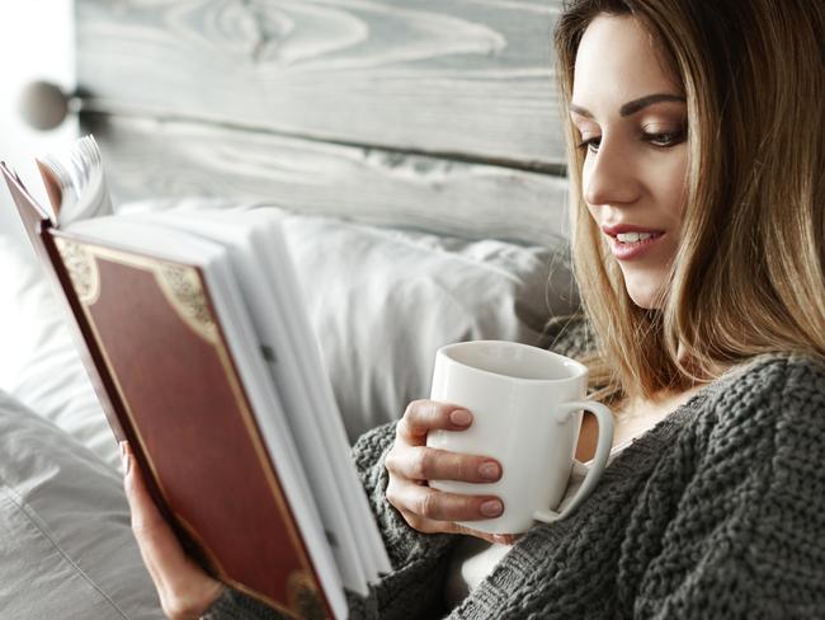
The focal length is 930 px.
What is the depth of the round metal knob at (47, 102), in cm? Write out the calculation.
Endpoints: (18, 105), (70, 105)
Physical size ≈ 10.8 cm
Size in the image = 70 - 18 = 52 px
Distance from the camera = focal length × physical size / size in the image = 930 × 10.8 / 52 = 193.2 cm
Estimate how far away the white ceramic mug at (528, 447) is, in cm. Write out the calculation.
Endpoints: (517, 342), (517, 534)
Physical size ≈ 13.7 cm
Size in the image = 534 - 342 = 192 px
Distance from the camera = focal length × physical size / size in the image = 930 × 13.7 / 192 = 66.4 cm
